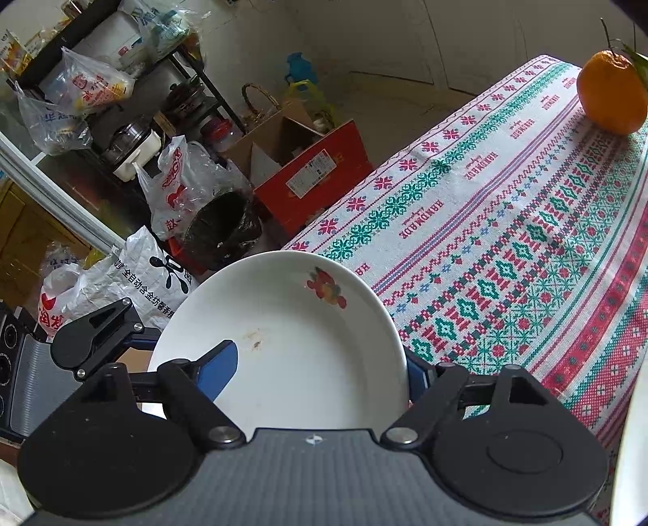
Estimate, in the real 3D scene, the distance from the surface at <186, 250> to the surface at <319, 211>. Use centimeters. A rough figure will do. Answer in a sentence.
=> Between the surface at <186, 250> and the surface at <319, 211>, the distance is 42 centimeters.
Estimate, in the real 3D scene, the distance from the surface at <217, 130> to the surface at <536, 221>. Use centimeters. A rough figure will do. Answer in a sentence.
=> Between the surface at <217, 130> and the surface at <536, 221>, the distance is 136 centimeters.
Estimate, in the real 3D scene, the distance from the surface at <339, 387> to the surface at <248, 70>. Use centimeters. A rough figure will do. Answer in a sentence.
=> Between the surface at <339, 387> and the surface at <248, 70>, the distance is 166 centimeters.
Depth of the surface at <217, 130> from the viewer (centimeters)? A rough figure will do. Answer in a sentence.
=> The surface at <217, 130> appears at a camera distance of 121 centimeters.
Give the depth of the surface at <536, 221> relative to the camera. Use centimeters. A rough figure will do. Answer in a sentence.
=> In camera coordinates, the surface at <536, 221> has a depth of 16 centimeters.
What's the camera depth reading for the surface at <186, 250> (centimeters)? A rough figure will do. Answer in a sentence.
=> In this image, the depth of the surface at <186, 250> is roughly 86 centimeters.
